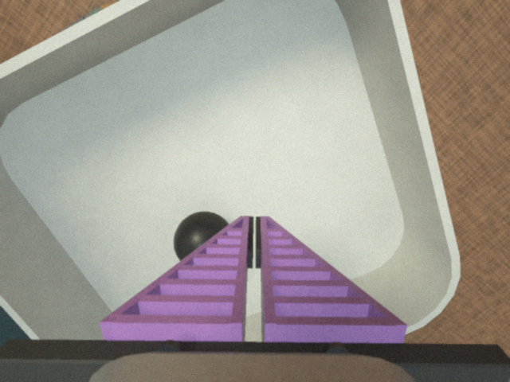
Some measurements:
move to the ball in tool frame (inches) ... left 1.4; down 1.0; forward 1.5
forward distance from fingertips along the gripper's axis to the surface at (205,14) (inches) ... 3.0
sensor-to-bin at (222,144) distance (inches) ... 8.0
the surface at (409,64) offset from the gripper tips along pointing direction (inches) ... 0.8
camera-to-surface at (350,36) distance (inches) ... 7.1
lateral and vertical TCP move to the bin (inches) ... left 0.8; up 0.8
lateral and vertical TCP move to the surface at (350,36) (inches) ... right 2.2; up 3.3
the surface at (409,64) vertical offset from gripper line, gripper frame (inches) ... up 2.7
